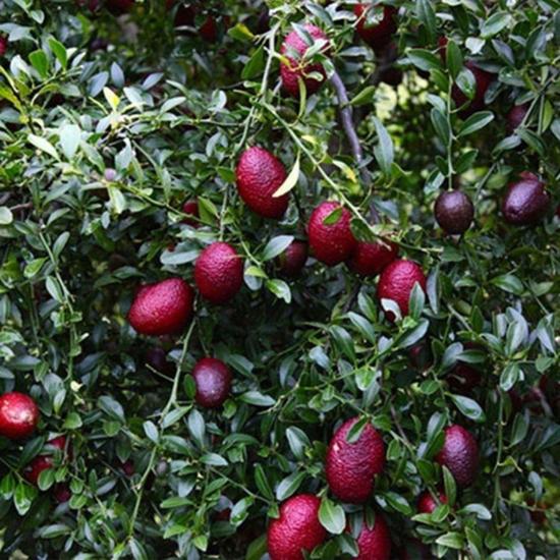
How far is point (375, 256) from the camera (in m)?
0.865
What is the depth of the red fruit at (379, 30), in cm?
93.6
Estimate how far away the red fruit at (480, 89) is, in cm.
90.2
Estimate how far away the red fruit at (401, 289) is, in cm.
85.2
